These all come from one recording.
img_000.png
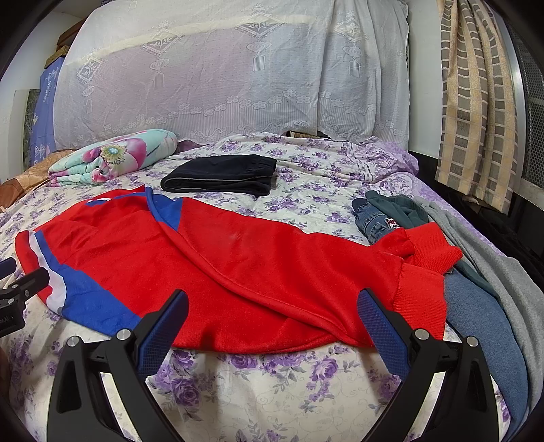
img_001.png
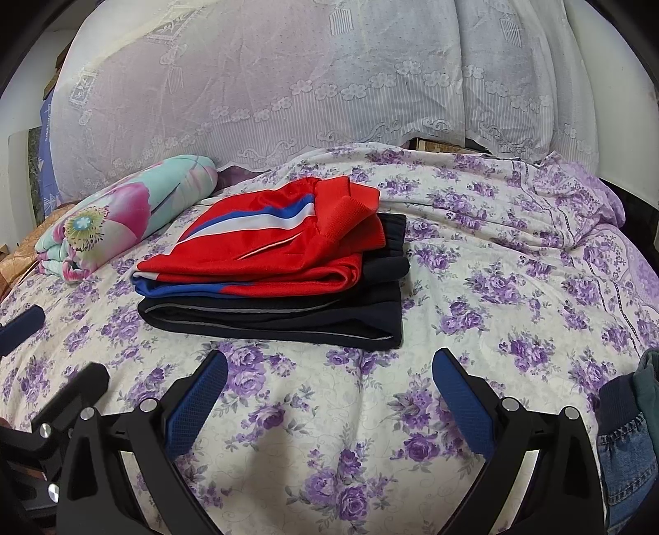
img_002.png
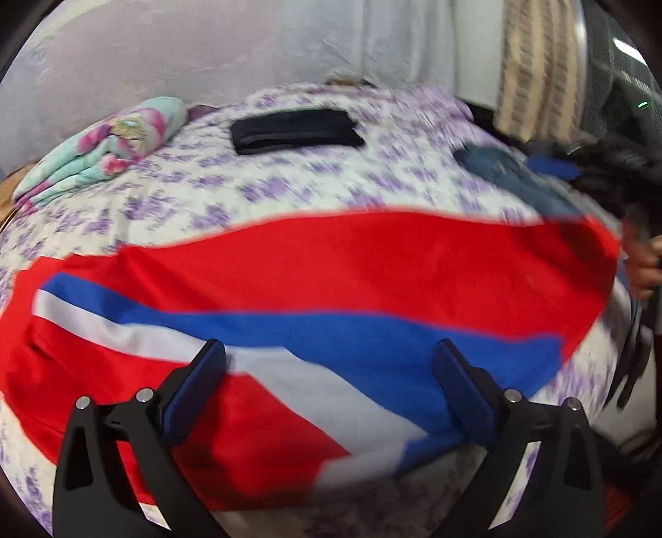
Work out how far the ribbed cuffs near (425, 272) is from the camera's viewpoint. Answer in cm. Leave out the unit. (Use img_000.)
15.4

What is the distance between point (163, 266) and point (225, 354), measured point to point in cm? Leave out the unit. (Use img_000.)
11.4

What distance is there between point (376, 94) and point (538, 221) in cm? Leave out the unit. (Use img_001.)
37.1

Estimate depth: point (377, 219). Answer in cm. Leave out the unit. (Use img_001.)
20.9

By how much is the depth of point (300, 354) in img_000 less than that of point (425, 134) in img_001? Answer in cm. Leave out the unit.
27.8

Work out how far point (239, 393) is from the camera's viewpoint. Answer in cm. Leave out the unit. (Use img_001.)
14.6

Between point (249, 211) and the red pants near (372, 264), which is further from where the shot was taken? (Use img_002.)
point (249, 211)

